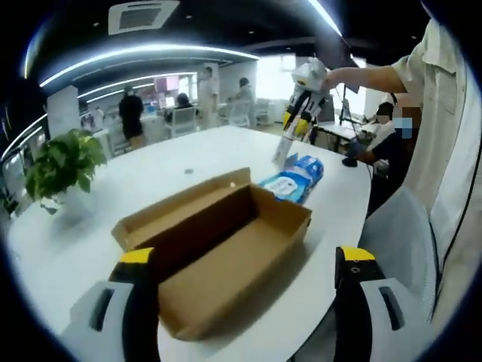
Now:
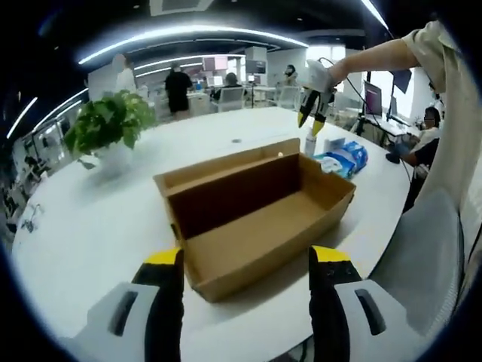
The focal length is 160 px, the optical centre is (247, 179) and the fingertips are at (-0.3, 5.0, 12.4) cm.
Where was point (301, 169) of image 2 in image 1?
[254, 199]
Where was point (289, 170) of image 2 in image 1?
[243, 201]
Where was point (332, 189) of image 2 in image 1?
[289, 216]
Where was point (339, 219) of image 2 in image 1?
[301, 240]
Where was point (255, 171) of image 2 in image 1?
[211, 208]
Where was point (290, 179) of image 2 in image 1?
[246, 208]
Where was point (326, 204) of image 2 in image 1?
[287, 229]
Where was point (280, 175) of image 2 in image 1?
[236, 206]
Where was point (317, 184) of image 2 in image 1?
[273, 211]
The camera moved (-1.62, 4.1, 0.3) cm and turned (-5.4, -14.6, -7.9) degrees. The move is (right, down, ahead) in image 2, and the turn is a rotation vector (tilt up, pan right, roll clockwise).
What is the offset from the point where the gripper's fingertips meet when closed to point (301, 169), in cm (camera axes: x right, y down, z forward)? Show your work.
In image 1: (254, 199)
Lens distortion: small
Corrected for the turn = (254, 199) rotated by (5.4, 14.6, 7.9) degrees = (294, 188)
Parallax in y = 188 - 169 = 19 px
Pixels from centre = 188 - 179 = 9 px
Depth = (focal length * move down - pixels from centre * move ahead) / parallax = (160 * 4.1 - 9 * 0.3) / 19 = (656 - 2.7) / 19 = 653.3 / 19 = 34.4 cm
Right of the camera ≈ 12.3 cm
Down from the camera ≈ -2.3 cm
From the fingertips = (right, down, depth) - fingertips = (12.3, -2.3, 34.4) - (-0.3, 5.0, 12.4) = (12.6, -7.3, 22.0) cm
Would closing now pinch that exact spot? no
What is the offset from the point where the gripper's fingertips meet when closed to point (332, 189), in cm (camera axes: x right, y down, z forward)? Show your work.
In image 1: (289, 216)
Lens distortion: small
Corrected for the turn = (289, 216) rotated by (5.4, 14.6, 7.9) degrees = (330, 212)
Parallax in y = 212 - 189 = 23 px
Pixels from centre = 212 - 179 = 33 px
Depth = (focal length * move down - pixels from centre * move ahead) / parallax = (160 * 4.1 - 33 * 0.3) / 23 = (656 - 9.9) / 23 = 646.1 / 23 = 28.1 cm
Right of the camera ≈ 16.8 cm
Down from the camera ≈ 1.9 cm
From the fingertips = (right, down, depth) - fingertips = (16.8, 1.9, 28.1) - (-0.3, 5.0, 12.4) = (17.1, -3.1, 15.7) cm
Would closing now pinch that exact spot? no
